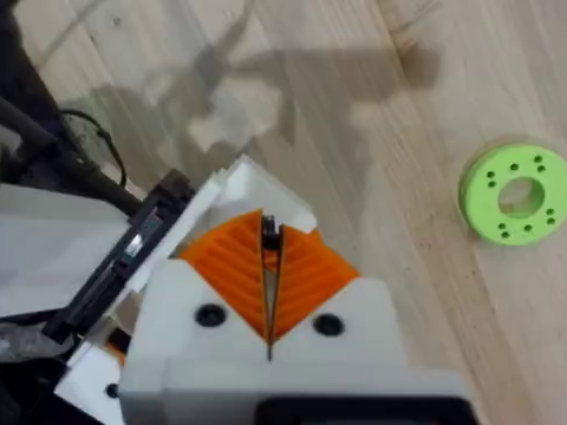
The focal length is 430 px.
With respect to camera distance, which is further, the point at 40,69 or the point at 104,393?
the point at 40,69

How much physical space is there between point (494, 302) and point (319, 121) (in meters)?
0.245

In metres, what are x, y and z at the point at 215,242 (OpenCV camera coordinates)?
(-0.027, 0.012, 0.172)

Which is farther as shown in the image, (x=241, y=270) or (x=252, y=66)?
(x=252, y=66)

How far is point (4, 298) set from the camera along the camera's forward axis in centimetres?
16.9

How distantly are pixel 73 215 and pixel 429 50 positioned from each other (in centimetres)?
31.1

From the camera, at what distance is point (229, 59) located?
1.204 ft

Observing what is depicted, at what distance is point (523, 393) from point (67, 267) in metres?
0.466

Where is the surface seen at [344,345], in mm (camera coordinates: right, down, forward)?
(18, 39, 130)

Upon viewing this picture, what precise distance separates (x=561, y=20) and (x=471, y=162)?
12.7 cm

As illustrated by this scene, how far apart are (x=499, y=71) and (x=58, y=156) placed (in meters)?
0.343

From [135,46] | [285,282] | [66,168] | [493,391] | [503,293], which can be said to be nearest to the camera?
[285,282]

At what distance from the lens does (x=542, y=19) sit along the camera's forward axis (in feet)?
1.168

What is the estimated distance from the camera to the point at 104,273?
210mm

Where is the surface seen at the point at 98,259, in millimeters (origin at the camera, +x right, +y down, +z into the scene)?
(-89, 23, 204)

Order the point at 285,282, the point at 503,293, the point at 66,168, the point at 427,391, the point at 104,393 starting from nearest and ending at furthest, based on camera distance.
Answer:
the point at 427,391 < the point at 285,282 < the point at 66,168 < the point at 104,393 < the point at 503,293

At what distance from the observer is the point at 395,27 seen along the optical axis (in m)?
0.358

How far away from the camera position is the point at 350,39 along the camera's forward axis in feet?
1.185

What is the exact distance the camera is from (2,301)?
6.69 inches

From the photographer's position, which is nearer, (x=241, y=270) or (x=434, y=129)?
(x=241, y=270)

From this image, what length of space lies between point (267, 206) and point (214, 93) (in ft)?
0.627

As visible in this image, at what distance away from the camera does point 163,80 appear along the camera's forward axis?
14.70 inches

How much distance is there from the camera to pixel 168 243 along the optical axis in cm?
21.4
